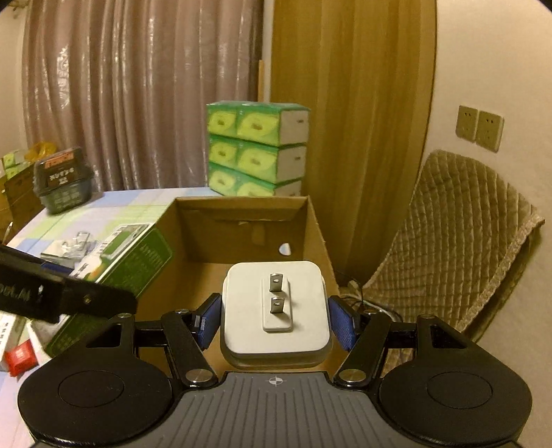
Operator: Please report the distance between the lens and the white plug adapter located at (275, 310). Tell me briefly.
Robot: I'd say 113 millimeters.
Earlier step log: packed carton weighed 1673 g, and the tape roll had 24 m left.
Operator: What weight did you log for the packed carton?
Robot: The packed carton weighed 1673 g.
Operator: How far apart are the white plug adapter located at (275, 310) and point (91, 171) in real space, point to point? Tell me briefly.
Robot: ~809 millimeters
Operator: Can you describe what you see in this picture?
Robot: An open brown box sits on a table beyond black gripper parts and a white rounded-square object, with stacked green boxes, curtains and a mesh-backed chair around it.
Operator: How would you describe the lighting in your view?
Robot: Bright, fairly even indoor light.
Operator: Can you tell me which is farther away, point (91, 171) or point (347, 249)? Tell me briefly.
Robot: Point (347, 249) is more distant.
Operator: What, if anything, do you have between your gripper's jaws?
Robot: A white rounded-square object with two small grey pieces on its front appears to be between the black jaws.
